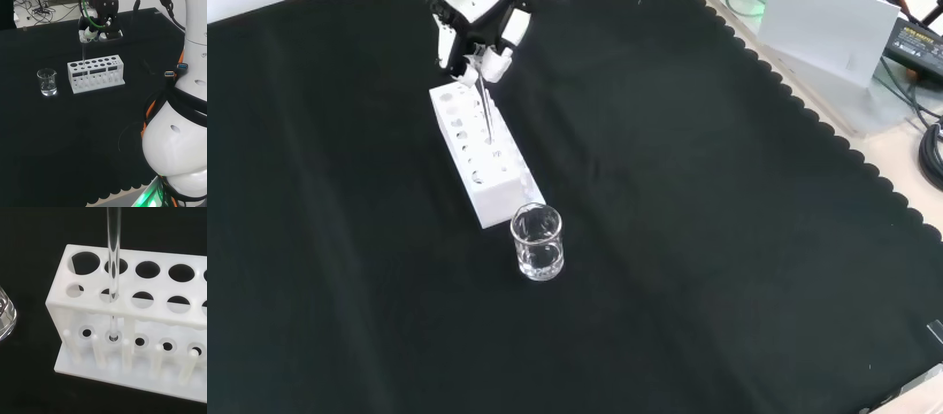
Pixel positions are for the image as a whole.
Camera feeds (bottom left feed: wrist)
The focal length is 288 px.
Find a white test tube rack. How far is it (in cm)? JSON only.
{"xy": [157, 284], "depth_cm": 24.6}
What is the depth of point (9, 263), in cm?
40.3
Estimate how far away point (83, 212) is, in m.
0.443
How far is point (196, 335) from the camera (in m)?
0.306
